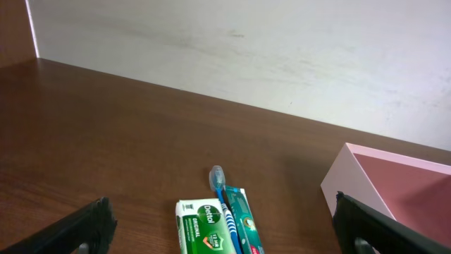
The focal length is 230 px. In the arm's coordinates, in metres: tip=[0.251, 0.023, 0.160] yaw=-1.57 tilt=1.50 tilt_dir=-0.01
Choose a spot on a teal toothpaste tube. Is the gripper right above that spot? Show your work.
Teal toothpaste tube: pixel (248, 233)
Where the gripper would land: below the picture
Offset right in the picture: about 0.060 m
Offset up in the picture: about 0.102 m
Picture right, in the arm's axes = (cos(yaw), sin(yaw)) = (cos(-1.57), sin(-1.57)) = (0.001, -1.000)
Picture up, in the arm's axes = (-sin(yaw), cos(yaw)) = (1.000, 0.001)
Move = offset right * picture right + offset up * picture up = 0.060 * (0.001, -1.000) + 0.102 * (1.000, 0.001) = (0.102, -0.060) m
Goal = tip + move = (0.251, 0.023) + (0.102, -0.060) = (0.353, -0.037) m
Distance to move = sqrt(0.102^2 + (-0.060)^2) = 0.118 m
Lined up (within 0.02 m)? 0.118 >= 0.02, so no
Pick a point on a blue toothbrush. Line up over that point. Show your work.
Blue toothbrush: pixel (216, 173)
Where the gripper would land: below the picture
Offset right in the picture: about 0.017 m
Offset up in the picture: about 0.191 m
Picture right, in the arm's axes = (cos(yaw), sin(yaw)) = (cos(-1.57), sin(-1.57)) = (0.001, -1.000)
Picture up, in the arm's axes = (-sin(yaw), cos(yaw)) = (1.000, 0.001)
Move = offset right * picture right + offset up * picture up = 0.017 * (0.001, -1.000) + 0.191 * (1.000, 0.001) = (0.191, -0.017) m
Goal = tip + move = (0.251, 0.023) + (0.191, -0.017) = (0.442, 0.006) m
Distance to move = sqrt(0.191^2 + (-0.017)^2) = 0.192 m
Lined up to begin with (within 0.02 m)? 0.192 >= 0.02, so no
